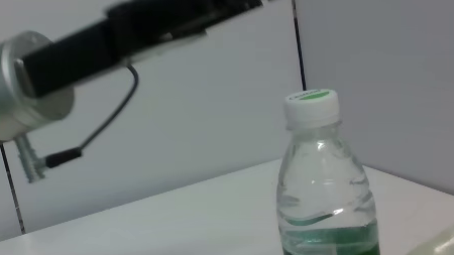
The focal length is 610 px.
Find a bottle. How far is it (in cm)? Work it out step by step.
Position in the image: (325, 199)
Endpoints: (281, 236), (376, 225)
Size in pixels = √((376 − 281)² + (236 − 225)²) = 96 px
True size ≈ 5.8 cm
Depth = focal length × true size / size in pixels = 610 × 5.8 / 96 = 36.9 cm
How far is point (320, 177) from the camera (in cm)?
37.1
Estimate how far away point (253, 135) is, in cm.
83.4
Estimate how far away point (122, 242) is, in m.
0.669
